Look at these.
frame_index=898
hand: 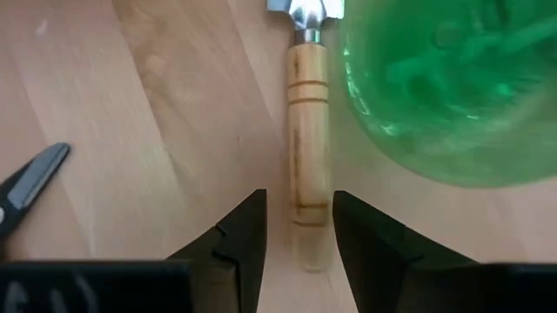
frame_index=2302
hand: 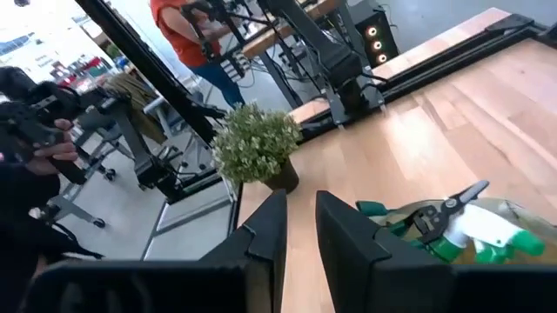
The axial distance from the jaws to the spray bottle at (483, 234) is 11 cm.
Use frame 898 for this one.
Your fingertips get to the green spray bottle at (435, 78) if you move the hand 6 cm to the right, 4 cm up and 3 cm forward.
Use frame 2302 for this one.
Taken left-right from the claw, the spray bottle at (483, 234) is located 17 cm to the right.
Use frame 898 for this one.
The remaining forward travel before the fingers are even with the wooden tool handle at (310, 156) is 1 cm.
